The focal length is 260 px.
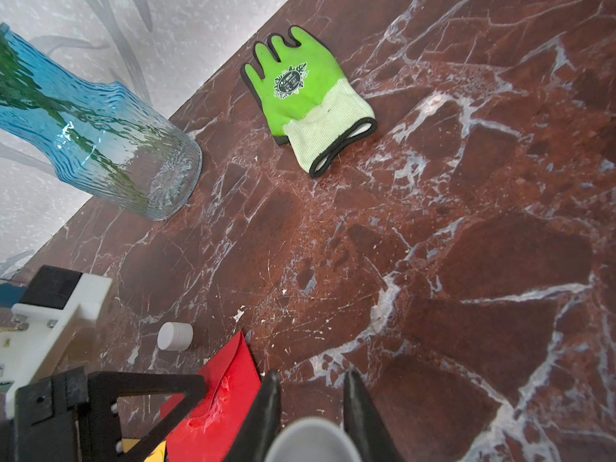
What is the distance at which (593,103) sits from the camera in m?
0.158

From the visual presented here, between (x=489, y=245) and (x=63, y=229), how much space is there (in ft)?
2.472

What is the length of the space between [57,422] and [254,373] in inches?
4.50

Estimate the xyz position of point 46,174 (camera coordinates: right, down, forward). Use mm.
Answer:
(-524, -106, 524)

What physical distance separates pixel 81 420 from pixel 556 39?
0.386 meters

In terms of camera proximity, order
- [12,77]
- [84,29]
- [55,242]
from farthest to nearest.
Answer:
[55,242], [84,29], [12,77]

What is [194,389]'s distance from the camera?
0.211m

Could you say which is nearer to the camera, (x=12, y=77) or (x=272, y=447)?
(x=272, y=447)

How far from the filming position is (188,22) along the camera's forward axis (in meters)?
0.421

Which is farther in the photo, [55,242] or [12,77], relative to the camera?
[55,242]

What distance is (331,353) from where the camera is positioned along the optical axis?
0.185 metres

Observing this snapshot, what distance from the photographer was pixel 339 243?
21.3 centimetres

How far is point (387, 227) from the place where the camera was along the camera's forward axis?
197 millimetres

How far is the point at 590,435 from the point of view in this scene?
11.5cm

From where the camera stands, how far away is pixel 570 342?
0.128 metres

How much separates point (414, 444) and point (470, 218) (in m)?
0.131

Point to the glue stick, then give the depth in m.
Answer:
[310,439], 0.064 m

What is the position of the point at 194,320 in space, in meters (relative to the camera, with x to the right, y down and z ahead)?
(-0.116, 0.085, 0.267)
